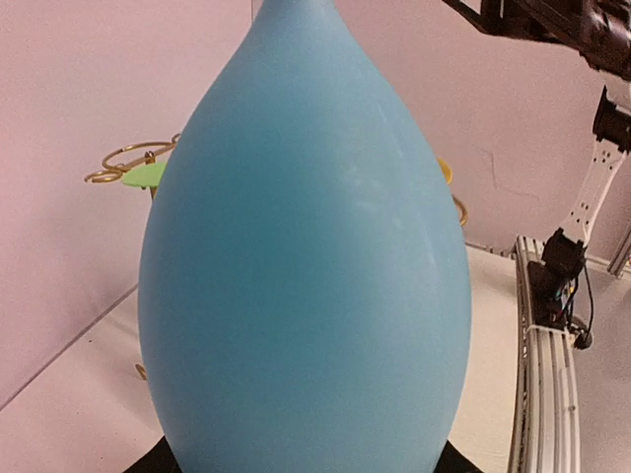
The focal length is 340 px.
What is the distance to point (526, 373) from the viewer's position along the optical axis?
1.440 ft

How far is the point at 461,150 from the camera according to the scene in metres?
0.702

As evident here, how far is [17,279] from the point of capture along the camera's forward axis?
0.381m

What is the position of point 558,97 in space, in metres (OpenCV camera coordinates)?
(0.544, -0.289, 0.543)

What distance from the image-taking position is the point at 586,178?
450 mm

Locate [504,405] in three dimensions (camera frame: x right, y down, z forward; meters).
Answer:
(0.300, 0.265, 0.401)

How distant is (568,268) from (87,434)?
849 millimetres

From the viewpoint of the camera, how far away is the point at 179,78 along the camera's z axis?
0.601m

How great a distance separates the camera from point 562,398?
37.9cm

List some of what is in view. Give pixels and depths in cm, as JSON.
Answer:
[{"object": "blue bowl", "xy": [306, 255], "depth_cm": 5.1}]

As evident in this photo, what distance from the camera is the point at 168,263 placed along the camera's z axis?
5.9cm

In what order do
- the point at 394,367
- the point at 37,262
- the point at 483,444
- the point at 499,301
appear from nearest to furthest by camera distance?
1. the point at 394,367
2. the point at 483,444
3. the point at 37,262
4. the point at 499,301

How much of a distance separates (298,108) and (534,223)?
33.83 inches

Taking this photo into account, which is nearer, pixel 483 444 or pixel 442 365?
pixel 442 365

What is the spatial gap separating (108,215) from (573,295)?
0.924 metres

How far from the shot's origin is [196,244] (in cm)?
5.6

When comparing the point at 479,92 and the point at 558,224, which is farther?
the point at 558,224

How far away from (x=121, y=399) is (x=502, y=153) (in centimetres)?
87.6
